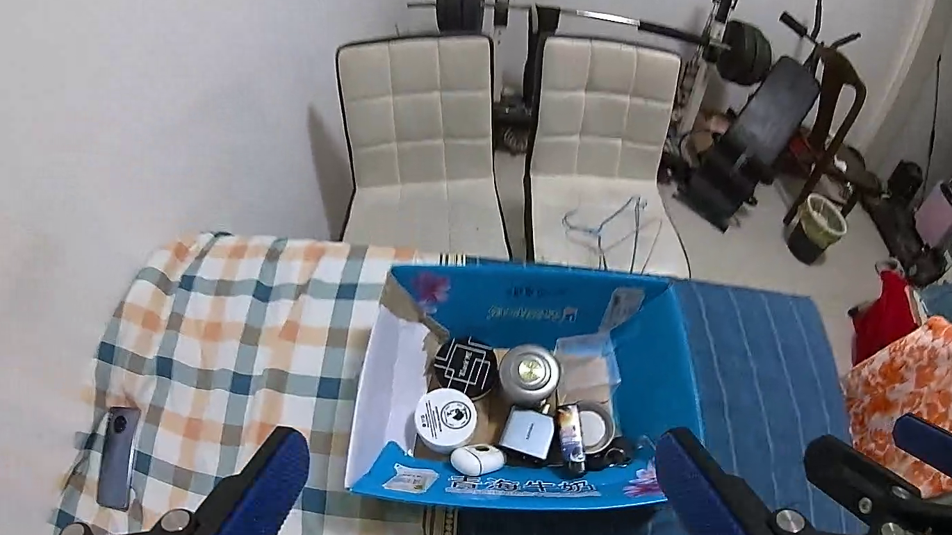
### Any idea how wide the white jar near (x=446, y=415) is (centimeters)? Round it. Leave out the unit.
7

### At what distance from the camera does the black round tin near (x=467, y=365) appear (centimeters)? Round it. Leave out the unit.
48

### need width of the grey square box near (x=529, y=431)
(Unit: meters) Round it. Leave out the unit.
0.05

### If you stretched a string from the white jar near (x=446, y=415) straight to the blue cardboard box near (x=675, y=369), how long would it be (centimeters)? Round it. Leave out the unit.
25

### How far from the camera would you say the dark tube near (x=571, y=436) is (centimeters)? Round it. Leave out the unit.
43

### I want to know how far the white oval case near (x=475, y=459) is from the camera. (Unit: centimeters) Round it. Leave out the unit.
41

